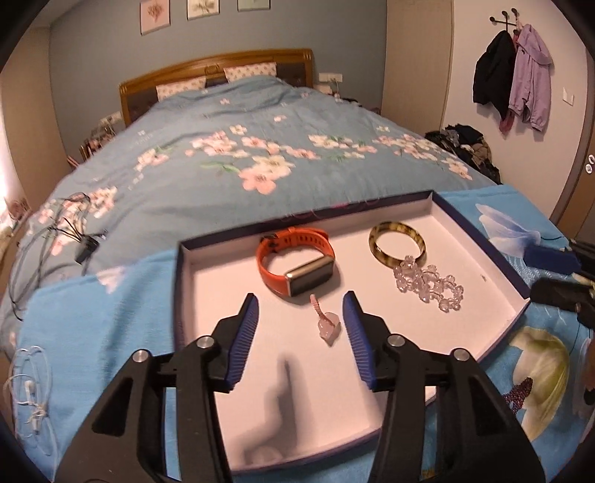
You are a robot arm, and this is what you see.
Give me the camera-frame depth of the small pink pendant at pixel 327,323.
The camera is 15.9 cm from the small pink pendant at pixel 327,323.
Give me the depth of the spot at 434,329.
The camera is 15.4 cm from the spot at 434,329.
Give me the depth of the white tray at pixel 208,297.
The camera is 17.9 cm from the white tray at pixel 208,297.
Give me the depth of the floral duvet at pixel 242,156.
The camera is 48.8 cm from the floral duvet at pixel 242,156.
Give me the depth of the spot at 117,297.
The camera is 16.4 cm from the spot at 117,297.
